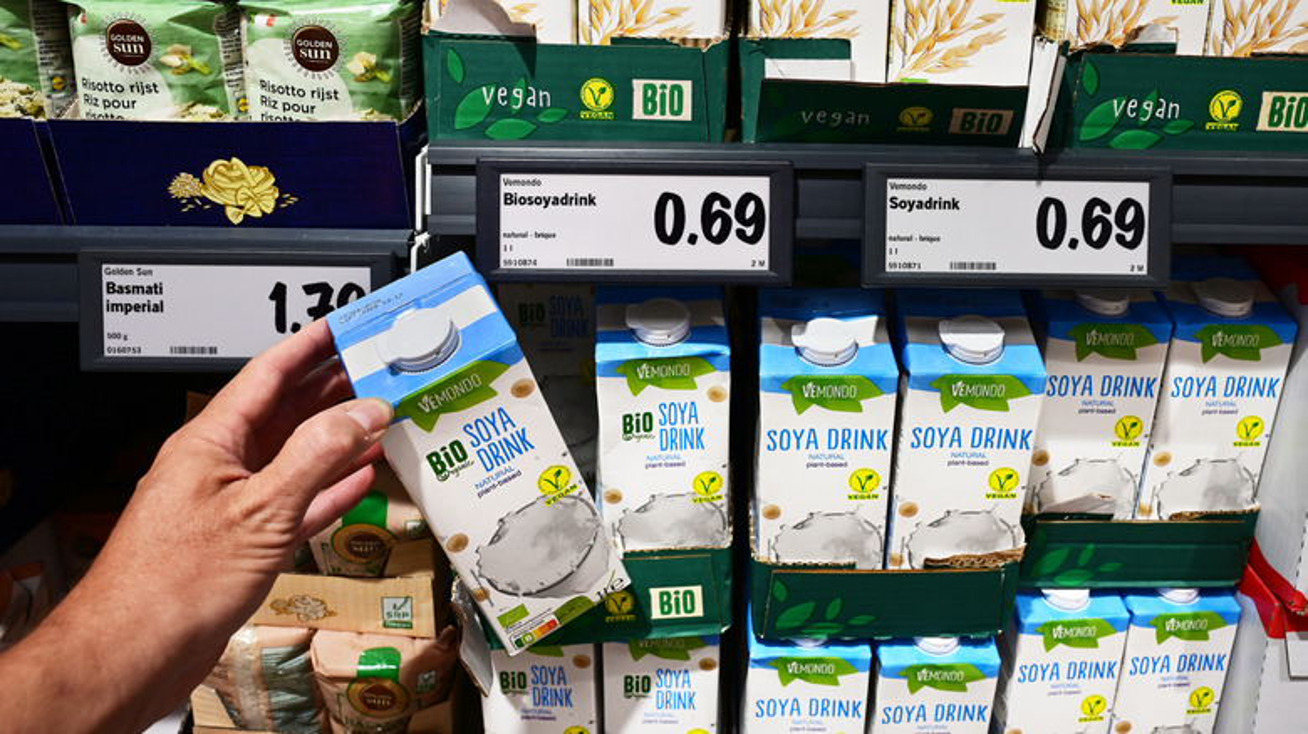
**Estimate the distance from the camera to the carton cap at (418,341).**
The camera is 0.72 metres from the carton cap at (418,341).

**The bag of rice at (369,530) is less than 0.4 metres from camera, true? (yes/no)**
no

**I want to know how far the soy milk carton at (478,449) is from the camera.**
0.74 metres.

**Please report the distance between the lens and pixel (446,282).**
Its depth is about 0.74 metres.

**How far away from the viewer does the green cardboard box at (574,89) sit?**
Roughly 0.76 metres.

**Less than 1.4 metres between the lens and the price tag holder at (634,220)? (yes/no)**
yes

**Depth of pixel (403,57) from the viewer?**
Depth: 0.79 metres.

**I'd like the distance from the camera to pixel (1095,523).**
It's 0.87 metres away.

